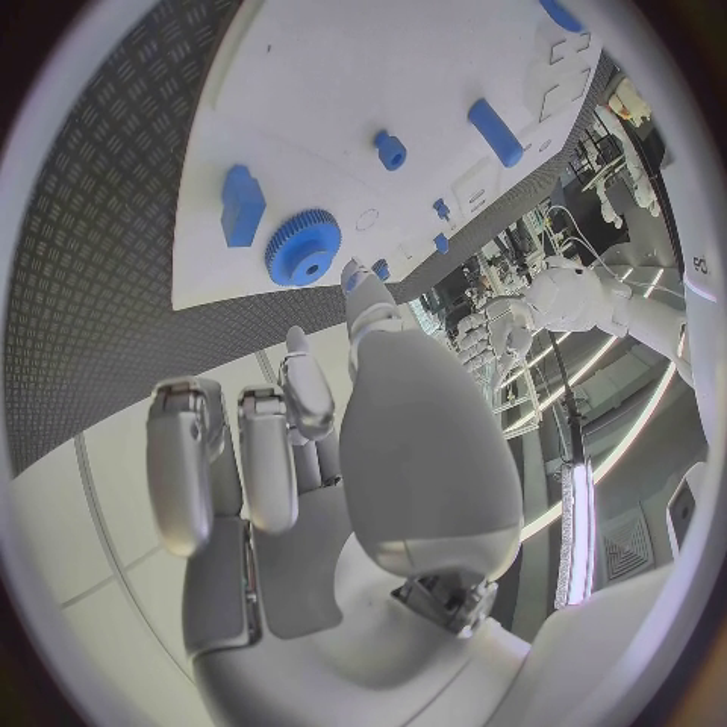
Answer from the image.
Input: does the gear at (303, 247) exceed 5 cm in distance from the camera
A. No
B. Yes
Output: B.
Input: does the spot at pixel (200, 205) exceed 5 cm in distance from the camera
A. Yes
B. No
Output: A.
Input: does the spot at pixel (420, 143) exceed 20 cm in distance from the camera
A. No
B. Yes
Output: A.
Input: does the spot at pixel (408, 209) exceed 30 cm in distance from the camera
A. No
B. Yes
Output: A.
